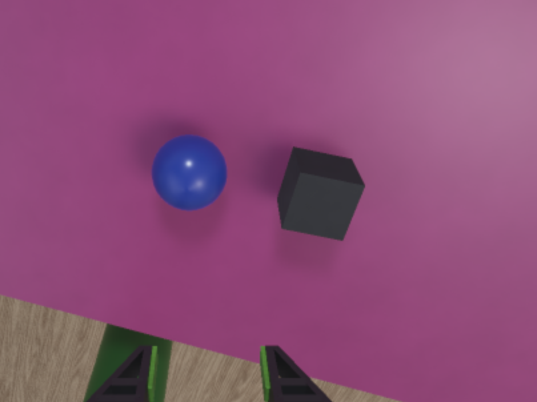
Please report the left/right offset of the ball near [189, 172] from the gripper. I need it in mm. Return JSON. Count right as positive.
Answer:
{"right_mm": -12}
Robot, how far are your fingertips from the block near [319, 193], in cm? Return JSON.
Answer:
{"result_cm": 23.0}
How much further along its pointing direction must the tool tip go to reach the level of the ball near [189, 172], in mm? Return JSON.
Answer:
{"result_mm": 206}
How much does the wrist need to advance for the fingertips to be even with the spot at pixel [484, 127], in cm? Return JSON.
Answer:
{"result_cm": 25.1}
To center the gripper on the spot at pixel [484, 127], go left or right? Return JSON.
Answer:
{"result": "right"}
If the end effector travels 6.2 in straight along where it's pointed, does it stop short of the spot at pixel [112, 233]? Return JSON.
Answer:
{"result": true}
